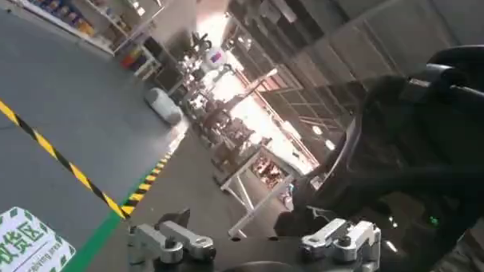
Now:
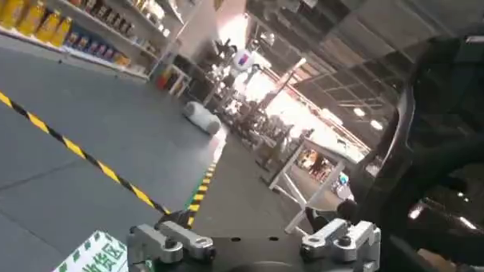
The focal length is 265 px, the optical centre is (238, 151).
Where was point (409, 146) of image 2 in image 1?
[349, 168]
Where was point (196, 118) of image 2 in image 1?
[158, 106]
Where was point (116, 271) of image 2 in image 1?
[30, 254]
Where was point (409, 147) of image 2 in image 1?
[349, 169]
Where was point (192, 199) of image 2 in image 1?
[136, 188]
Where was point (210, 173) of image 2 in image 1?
[162, 164]
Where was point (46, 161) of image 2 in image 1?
out of view
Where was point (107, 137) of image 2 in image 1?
[52, 107]
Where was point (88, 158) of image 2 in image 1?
[22, 125]
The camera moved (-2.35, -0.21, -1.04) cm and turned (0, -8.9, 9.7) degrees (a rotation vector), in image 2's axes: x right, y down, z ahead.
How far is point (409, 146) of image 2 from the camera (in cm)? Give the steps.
In image 1: (349, 168)
Lens distortion: small
With the camera's turn undone = (349, 168) rotated by (0, 8.9, -9.7) degrees = (402, 145)
Parallax in x = 402 − 409 = -7 px, too small to triangulate
Depth by eye ≈ 66.5 cm
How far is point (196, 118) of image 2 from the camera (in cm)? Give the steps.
In image 1: (158, 106)
Lens distortion: small
With the camera's turn undone = (158, 106) rotated by (0, 8.9, -9.7) degrees = (195, 118)
Parallax in x = 195 − 196 = -1 px, too small to triangulate
Depth by eye ≈ 403.9 cm
